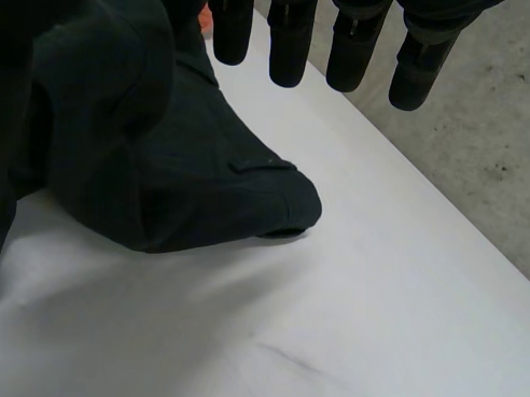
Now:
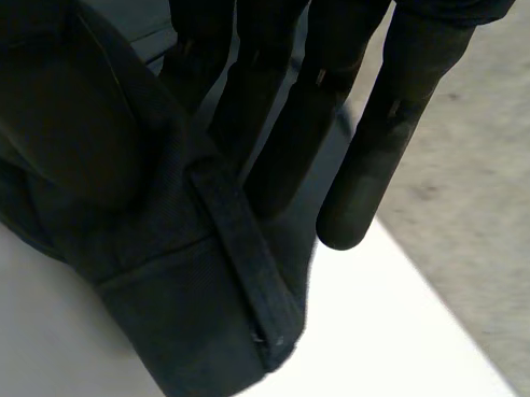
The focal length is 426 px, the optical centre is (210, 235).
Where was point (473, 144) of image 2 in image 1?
out of view
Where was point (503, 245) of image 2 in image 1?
out of view
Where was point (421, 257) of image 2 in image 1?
[499, 235]
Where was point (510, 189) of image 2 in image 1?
out of view
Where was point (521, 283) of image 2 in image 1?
out of view
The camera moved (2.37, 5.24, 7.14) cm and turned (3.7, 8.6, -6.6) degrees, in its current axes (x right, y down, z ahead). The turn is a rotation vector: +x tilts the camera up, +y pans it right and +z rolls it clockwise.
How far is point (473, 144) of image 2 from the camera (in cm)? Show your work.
Match in image 1: out of view, so can't triangulate
Depth by eye ~ 52.8 cm
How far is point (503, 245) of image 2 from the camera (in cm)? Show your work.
Match in image 1: out of view, so can't triangulate
Depth by eye ~ 52.1 cm
